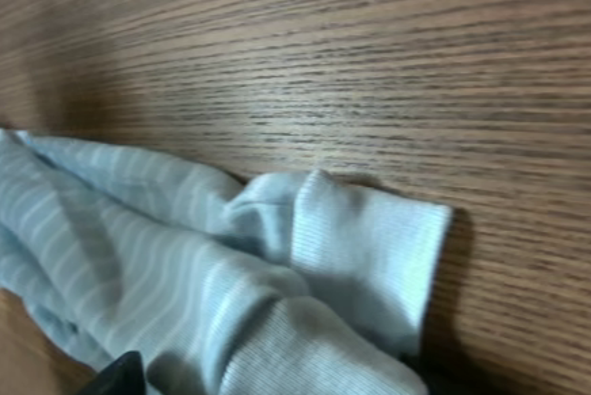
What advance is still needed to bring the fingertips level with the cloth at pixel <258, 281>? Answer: about 0.7 cm
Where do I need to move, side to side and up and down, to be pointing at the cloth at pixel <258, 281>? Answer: 0.5 cm to the left, 1.9 cm up
